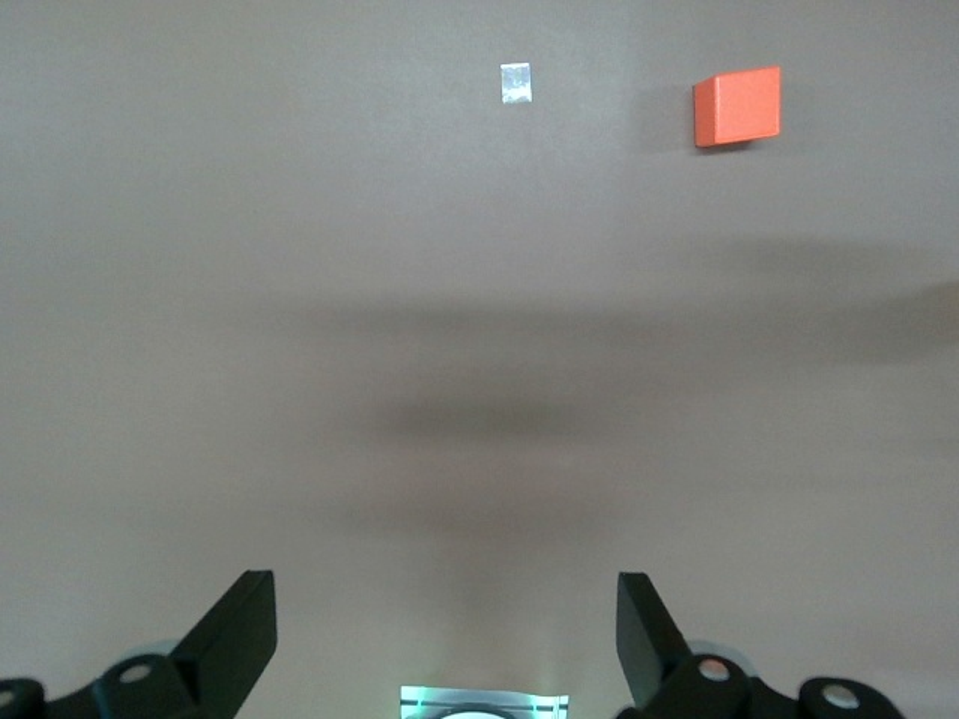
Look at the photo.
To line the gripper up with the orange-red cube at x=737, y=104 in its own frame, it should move 20 cm right and 24 cm up.
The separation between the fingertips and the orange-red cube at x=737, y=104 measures 43 cm.
